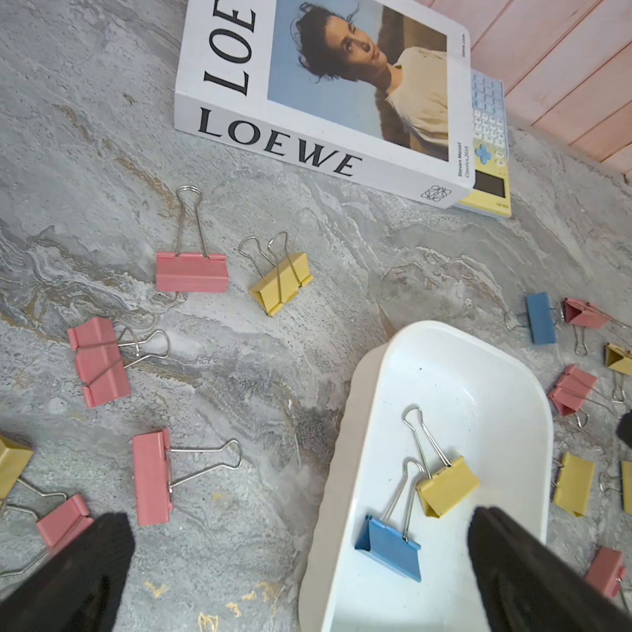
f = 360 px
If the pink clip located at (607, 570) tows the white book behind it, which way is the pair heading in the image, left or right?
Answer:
Right.
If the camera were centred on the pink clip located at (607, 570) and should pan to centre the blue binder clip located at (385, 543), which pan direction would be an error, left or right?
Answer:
Right.
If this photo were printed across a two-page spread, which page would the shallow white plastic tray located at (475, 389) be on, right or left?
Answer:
Right.
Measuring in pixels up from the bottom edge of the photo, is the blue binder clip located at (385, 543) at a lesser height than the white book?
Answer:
Yes.
